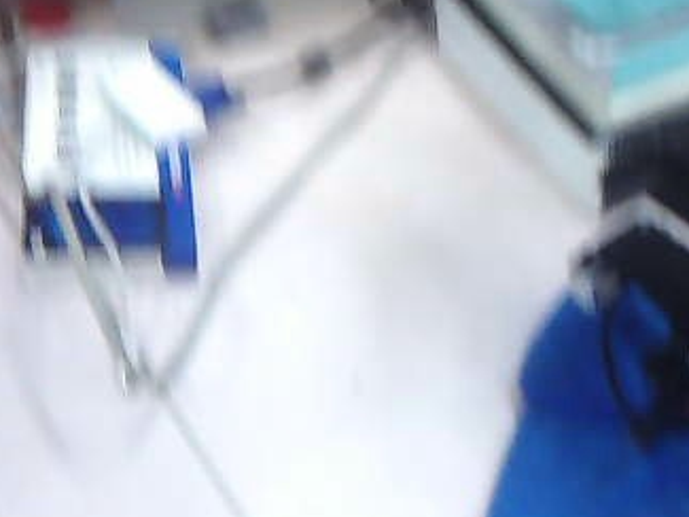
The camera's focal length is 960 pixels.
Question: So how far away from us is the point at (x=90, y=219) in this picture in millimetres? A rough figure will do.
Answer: 605

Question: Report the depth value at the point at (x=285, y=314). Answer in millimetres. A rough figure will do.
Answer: 607

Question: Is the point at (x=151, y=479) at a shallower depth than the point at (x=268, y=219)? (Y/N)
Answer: Y

